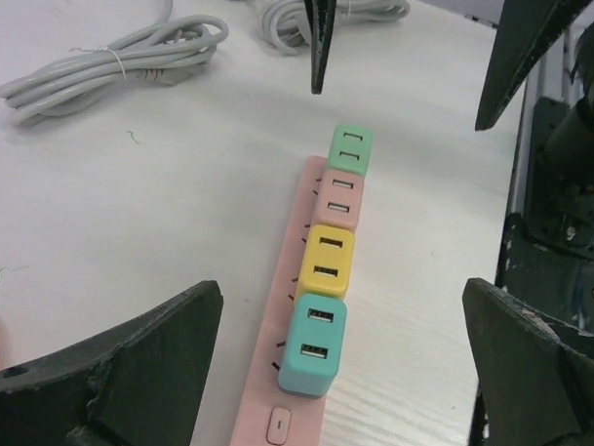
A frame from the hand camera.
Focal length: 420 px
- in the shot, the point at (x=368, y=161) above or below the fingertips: Above.
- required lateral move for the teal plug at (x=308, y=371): Left.
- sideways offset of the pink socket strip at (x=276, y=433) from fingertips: Left: 3.4 cm.
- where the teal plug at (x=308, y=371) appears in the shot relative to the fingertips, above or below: Below.
